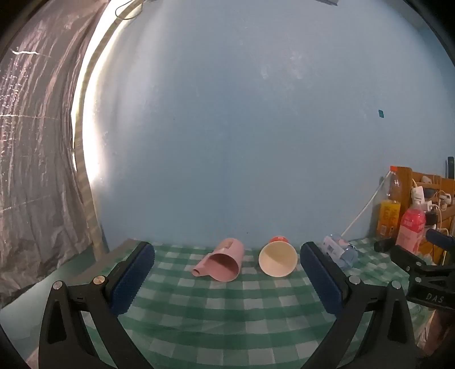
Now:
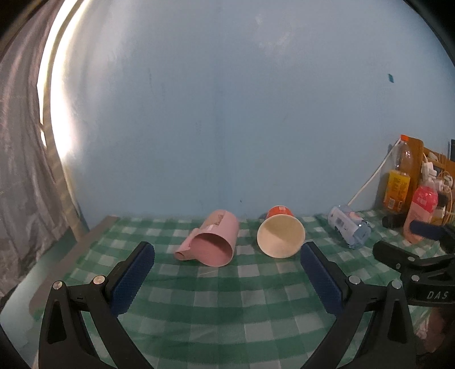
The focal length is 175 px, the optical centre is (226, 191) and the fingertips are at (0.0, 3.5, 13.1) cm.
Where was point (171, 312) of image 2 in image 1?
[187, 312]
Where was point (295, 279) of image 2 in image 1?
[288, 292]
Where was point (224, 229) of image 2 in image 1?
[233, 252]
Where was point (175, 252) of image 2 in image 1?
[192, 269]
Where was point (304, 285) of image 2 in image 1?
[296, 297]
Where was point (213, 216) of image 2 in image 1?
[224, 242]
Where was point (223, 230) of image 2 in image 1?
[232, 252]
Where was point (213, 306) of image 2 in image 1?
[221, 308]
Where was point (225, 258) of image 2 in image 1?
[233, 275]
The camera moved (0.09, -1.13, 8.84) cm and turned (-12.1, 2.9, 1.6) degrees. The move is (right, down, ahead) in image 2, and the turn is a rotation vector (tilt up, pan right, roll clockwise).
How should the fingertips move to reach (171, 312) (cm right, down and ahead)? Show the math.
Same point in image 1: (187, 312)
Lens distortion: large, but it mostly cancels out here
Corrected for the turn = (187, 312) rotated by (12.1, -2.9, -1.6) degrees = (185, 266)
Shift in y = 266 − 312 = -46 px
Pixels from centre = 266 − 191 = 75 px
Depth = (focal length × move down − pixels from centre × move ahead) ÷ shift = (175 × (-1.13) − 75 × 8.84) ÷ (-46) = (-197.75 − 663) ÷ (-46) = -860.75 ÷ (-46) = 18.7 cm
Right of the camera ≈ -7.5 cm
Down from the camera ≈ 16.6 cm
Offset = (right, down, depth) − fingertips = (-7.5, 16.6, 18.7) − (0.0, 3.5, 13.1) = (-7.5, 13.1, 5.6) cm
Is that point where the fingertips would close? no
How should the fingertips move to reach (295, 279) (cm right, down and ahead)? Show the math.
Same point in image 1: (288, 292)
Lens distortion: too large to triangulate
Depth ≈ 24.0 cm
Right of the camera ≈ 11.2 cm
Down from the camera ≈ 14.3 cm
Offset = (right, down, depth) − fingertips = (11.2, 14.3, 24.0) − (0.0, 3.5, 13.1) = (11.2, 10.8, 10.9) cm
Is that point where the fingertips would close? no
